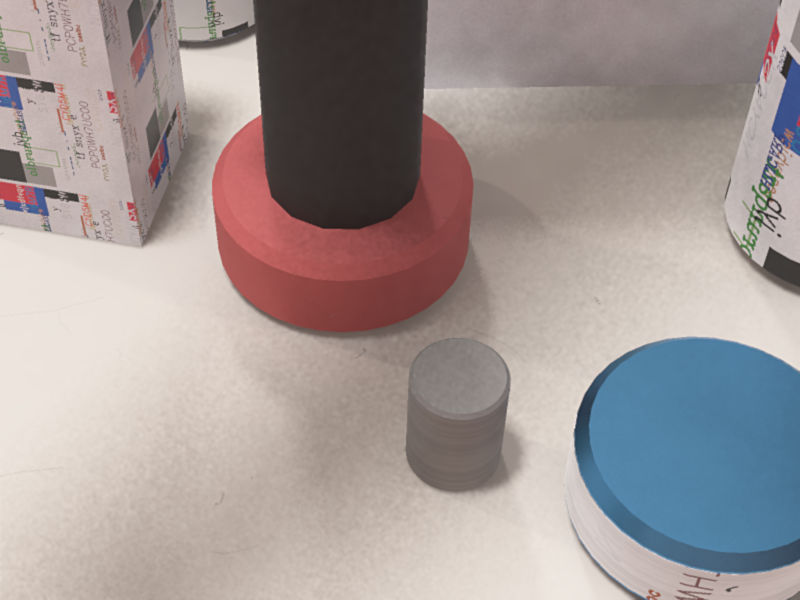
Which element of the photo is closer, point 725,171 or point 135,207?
point 135,207

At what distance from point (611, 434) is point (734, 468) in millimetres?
37

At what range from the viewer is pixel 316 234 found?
475 mm

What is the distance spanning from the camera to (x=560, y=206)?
1.753ft

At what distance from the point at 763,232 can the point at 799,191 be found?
28 millimetres

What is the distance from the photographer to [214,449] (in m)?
0.461

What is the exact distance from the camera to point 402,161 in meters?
0.466

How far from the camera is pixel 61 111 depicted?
1.543ft

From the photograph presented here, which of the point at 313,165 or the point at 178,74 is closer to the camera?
the point at 313,165

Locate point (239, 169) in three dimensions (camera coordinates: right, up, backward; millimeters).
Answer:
(-56, 45, -494)

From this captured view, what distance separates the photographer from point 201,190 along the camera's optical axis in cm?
53.6

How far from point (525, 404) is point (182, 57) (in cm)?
21.7

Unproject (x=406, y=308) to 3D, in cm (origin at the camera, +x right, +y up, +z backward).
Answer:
(0.2, -0.3, -48.8)

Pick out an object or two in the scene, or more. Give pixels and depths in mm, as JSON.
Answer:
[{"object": "cylinder", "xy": [456, 413], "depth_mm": 421}]

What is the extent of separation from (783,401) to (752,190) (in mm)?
93

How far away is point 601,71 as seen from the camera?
57.2cm

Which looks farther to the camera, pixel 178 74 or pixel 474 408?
pixel 178 74

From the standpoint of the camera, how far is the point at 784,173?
47.6cm
